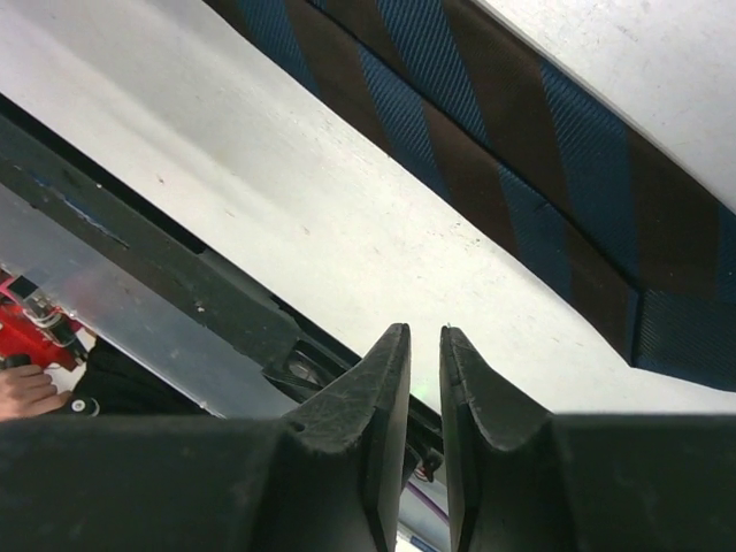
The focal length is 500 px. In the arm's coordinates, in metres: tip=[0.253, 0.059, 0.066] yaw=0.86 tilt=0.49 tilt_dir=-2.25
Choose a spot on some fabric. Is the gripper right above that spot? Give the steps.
Fabric: pixel (699, 304)
Where the gripper would land: (494, 226)
Error right in the image ≈ 0.071 m
Error up in the image ≈ 0.002 m
Image right, in the arm's axes = (cos(yaw), sin(yaw)) = (cos(0.86), sin(0.86)) = (0.652, 0.758)
Image up, in the arm's axes = (-sin(yaw), cos(yaw)) = (-0.758, 0.652)
Move = error right × image right + error up × image up = 0.071 × (0.652, 0.758) + 0.002 × (-0.758, 0.652) = (0.045, 0.055) m
New position = tip + move = (0.253, 0.059) + (0.045, 0.055) = (0.298, 0.114) m
Distance to move = √(0.045² + 0.055²) = 0.071 m
Lined up (within 0.02 m)? 0.071 ≥ 0.02, so no
